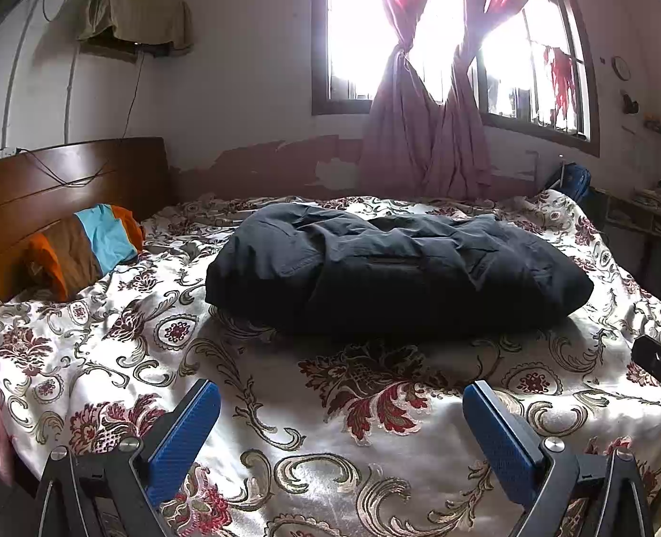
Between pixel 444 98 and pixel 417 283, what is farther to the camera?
pixel 444 98

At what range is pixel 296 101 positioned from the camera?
1339mm

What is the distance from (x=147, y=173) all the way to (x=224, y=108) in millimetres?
529

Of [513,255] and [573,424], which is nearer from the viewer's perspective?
[573,424]

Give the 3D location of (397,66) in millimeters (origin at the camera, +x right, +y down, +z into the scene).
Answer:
(320, -1040, 1212)

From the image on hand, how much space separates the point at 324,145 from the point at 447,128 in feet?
2.037

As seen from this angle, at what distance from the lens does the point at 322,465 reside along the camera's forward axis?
0.217 m

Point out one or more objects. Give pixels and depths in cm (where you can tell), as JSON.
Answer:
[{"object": "glossy satin bedspread", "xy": [347, 467], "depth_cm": 21.1}, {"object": "window", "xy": [356, 39]}, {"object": "dark padded garment", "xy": [394, 277], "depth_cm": 33.4}, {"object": "striped pillow", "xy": [85, 248]}, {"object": "curved wooden headboard", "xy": [61, 177]}]

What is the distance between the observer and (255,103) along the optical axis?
1.350 meters

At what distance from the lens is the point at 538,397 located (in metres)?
0.228

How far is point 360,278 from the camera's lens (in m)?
0.336

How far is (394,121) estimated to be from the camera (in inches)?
50.69

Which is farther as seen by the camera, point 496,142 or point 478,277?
point 496,142

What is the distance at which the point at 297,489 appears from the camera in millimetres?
196

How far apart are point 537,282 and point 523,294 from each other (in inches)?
1.37

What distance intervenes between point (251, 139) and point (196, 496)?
156.0 centimetres

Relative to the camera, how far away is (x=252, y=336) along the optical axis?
1.200 feet

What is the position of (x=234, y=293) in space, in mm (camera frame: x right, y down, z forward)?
(-113, 27, 333)
